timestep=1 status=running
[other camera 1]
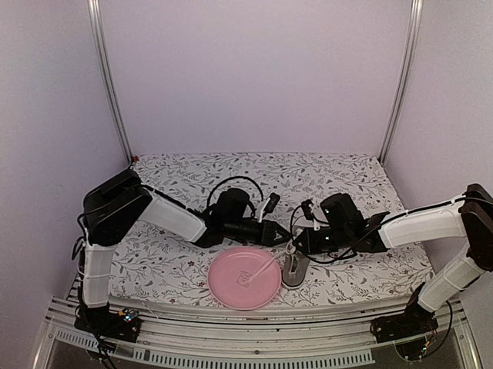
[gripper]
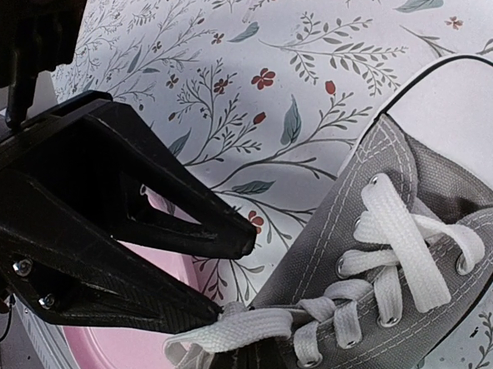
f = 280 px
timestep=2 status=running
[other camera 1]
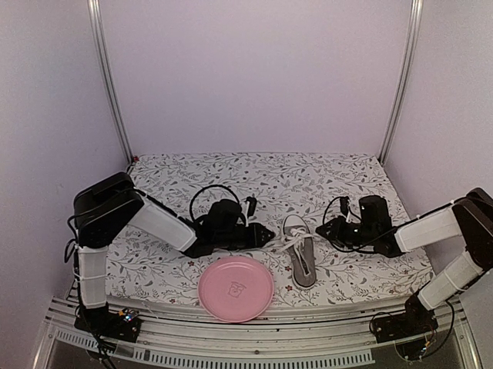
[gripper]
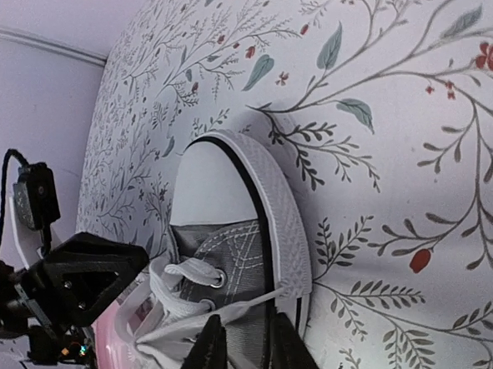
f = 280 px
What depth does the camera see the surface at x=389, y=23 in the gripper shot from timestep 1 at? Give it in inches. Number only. 5.6
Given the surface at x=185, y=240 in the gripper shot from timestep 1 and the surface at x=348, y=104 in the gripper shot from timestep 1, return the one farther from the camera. surface at x=348, y=104 in the gripper shot from timestep 1
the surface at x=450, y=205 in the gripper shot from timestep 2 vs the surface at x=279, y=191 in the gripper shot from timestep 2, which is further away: surface at x=279, y=191 in the gripper shot from timestep 2
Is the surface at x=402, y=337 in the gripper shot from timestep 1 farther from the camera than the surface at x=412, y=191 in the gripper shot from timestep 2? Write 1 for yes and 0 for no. 0
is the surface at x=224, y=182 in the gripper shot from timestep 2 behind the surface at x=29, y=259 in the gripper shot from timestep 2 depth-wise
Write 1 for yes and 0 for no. 0
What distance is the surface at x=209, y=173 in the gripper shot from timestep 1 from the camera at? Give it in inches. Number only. 7.6
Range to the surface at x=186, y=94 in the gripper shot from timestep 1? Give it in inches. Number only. 8.6
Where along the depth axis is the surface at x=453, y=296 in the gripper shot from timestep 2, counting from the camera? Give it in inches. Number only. 3.4
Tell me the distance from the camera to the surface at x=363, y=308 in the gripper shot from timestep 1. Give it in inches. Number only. 3.1
